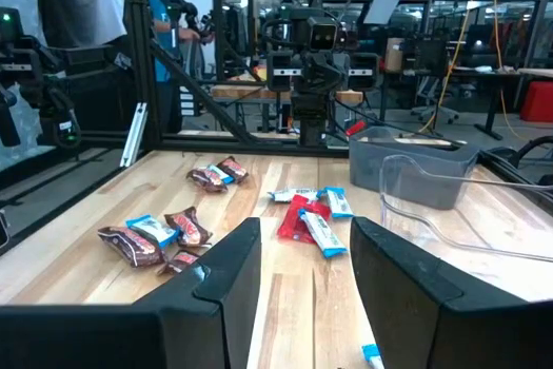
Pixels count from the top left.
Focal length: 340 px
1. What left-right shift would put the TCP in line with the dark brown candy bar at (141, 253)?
0.164 m to the left to line up with the dark brown candy bar at (141, 253).
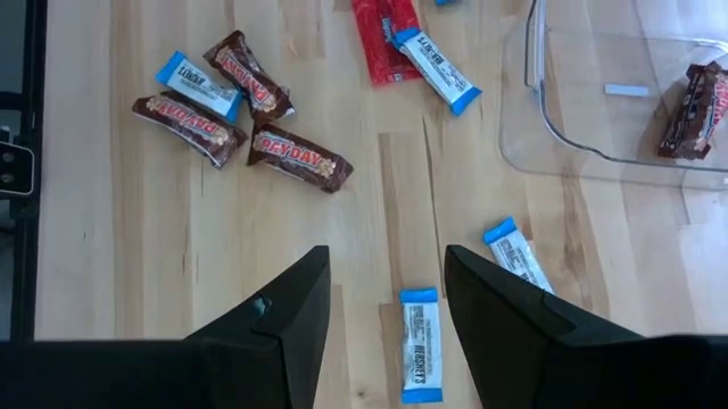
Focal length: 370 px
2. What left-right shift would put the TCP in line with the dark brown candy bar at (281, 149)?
0.082 m to the left to line up with the dark brown candy bar at (281, 149).
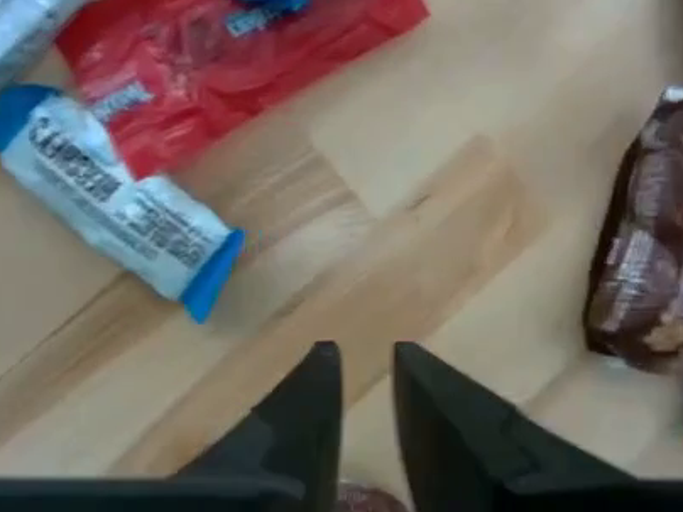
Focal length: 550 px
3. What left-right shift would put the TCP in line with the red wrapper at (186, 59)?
0.052 m to the left to line up with the red wrapper at (186, 59).
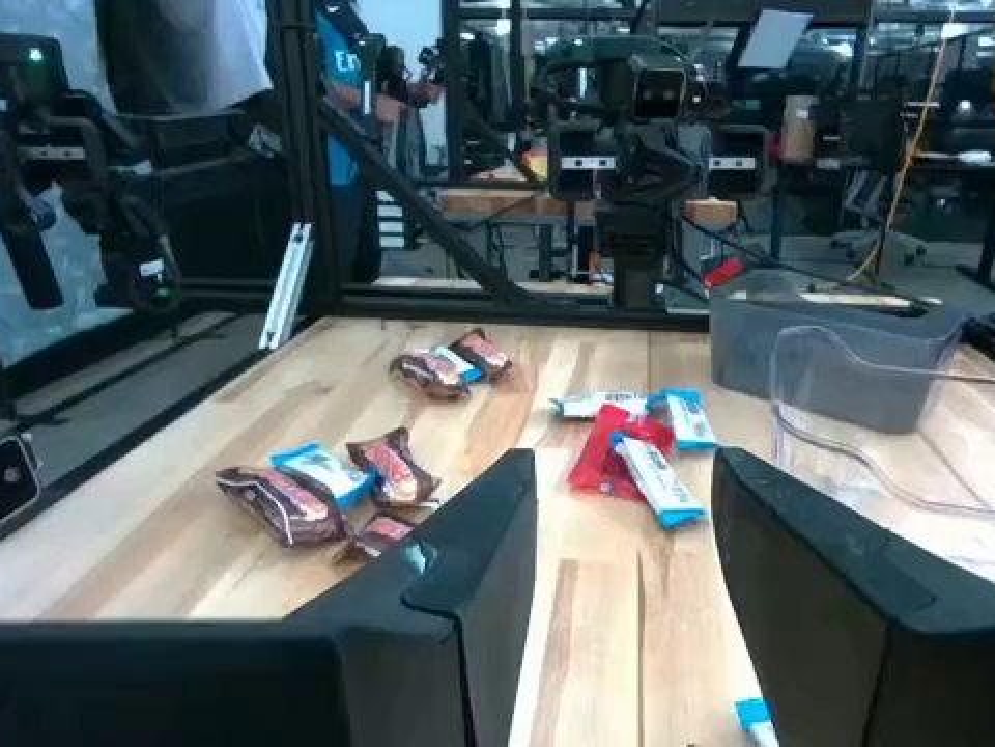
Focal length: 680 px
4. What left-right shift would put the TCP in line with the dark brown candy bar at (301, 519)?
0.164 m to the left to line up with the dark brown candy bar at (301, 519).
